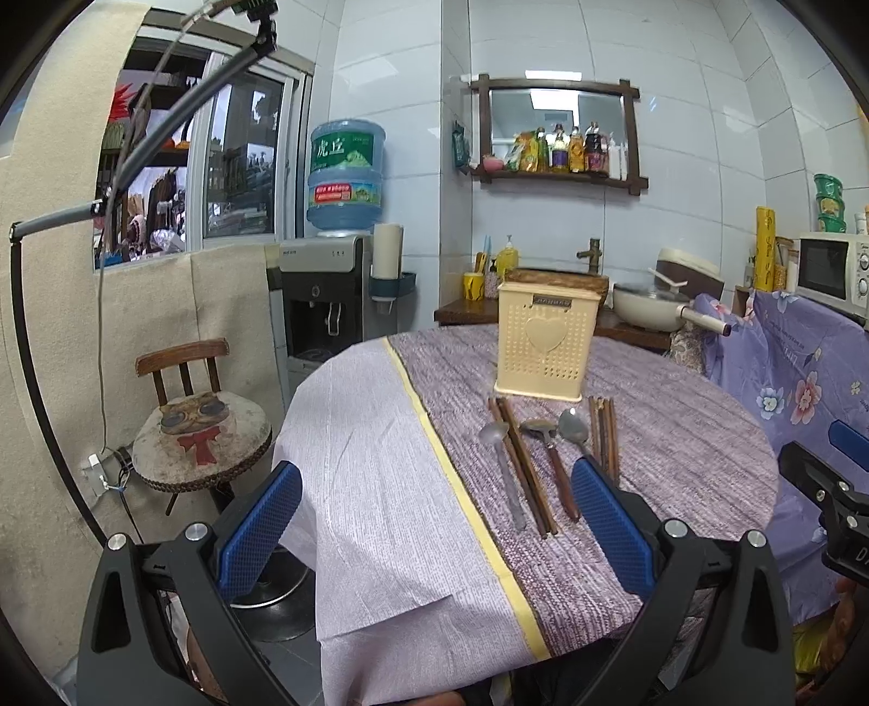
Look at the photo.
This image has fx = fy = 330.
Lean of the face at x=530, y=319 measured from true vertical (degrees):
0°
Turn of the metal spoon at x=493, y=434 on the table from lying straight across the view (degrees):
84°
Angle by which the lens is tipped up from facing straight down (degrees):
72°
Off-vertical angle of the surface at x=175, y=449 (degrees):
87°
